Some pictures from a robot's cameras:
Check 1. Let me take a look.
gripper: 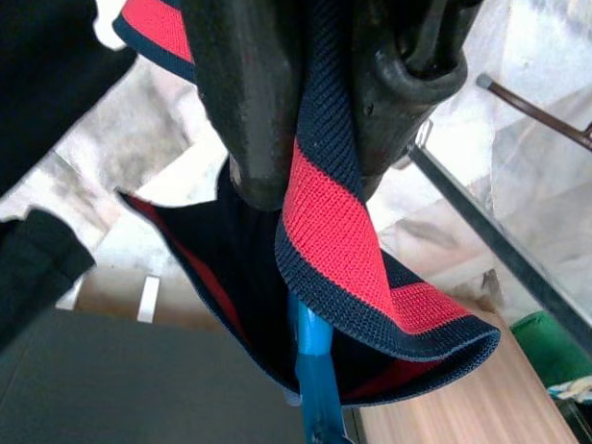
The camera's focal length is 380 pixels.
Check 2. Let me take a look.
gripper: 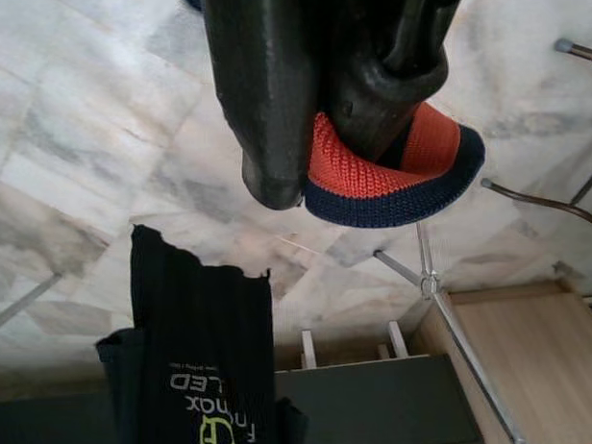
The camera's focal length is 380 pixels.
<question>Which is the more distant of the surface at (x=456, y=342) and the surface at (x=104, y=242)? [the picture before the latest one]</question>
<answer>The surface at (x=104, y=242) is further.</answer>
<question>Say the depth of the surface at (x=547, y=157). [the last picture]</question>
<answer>Roughly 106.8 centimeters.</answer>
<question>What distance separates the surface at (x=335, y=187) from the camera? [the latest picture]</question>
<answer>Roughly 7.1 centimeters from the viewpoint.</answer>
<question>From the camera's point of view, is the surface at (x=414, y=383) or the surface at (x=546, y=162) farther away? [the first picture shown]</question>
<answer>The surface at (x=546, y=162) sits farther back.</answer>
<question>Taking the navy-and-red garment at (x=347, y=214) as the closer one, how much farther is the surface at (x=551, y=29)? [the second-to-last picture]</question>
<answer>Something like 70.2 centimeters.</answer>
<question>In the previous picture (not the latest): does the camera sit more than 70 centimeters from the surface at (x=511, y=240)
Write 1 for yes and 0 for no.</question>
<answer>0</answer>
